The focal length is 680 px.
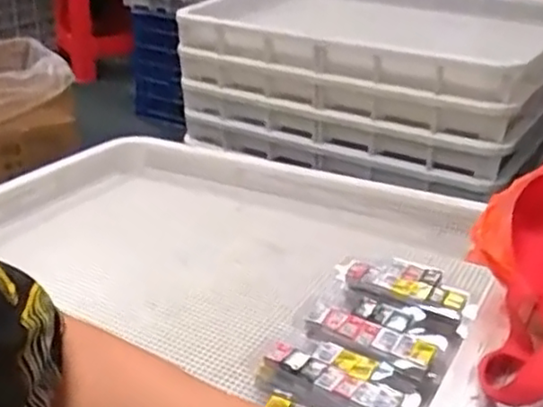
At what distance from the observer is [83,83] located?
2.799 metres

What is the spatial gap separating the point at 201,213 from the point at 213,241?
0.222 ft

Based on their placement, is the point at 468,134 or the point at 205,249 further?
the point at 468,134

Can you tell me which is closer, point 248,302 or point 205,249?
point 248,302

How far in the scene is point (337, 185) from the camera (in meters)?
0.883

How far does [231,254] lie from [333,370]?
28.8cm

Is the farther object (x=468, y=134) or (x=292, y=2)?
(x=292, y=2)

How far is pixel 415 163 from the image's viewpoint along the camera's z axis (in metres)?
1.050

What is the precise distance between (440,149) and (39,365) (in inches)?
31.75

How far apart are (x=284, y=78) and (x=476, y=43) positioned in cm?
32.4

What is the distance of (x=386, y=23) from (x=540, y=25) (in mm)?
268

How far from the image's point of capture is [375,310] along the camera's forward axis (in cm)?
61.9

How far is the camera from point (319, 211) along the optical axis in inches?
34.32

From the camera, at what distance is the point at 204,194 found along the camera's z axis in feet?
3.076

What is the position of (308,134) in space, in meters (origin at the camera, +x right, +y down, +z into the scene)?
(0.061, -0.116, 1.137)

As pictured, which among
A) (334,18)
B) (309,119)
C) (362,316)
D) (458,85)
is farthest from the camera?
(334,18)

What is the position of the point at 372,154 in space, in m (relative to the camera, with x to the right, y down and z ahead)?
(0.160, -0.078, 1.087)

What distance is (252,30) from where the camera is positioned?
3.595ft

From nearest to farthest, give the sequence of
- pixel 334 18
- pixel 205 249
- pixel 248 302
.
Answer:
pixel 248 302 < pixel 205 249 < pixel 334 18

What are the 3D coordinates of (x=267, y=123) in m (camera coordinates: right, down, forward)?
(-0.006, -0.137, 1.169)

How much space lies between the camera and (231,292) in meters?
0.742

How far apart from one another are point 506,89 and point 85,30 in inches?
84.72

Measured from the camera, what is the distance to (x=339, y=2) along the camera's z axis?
1337mm
